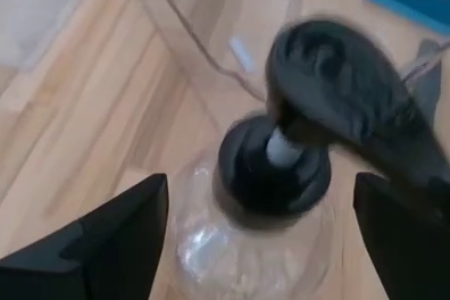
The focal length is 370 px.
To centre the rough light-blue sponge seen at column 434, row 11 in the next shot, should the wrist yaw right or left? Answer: right
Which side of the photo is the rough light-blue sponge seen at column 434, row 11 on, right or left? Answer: right
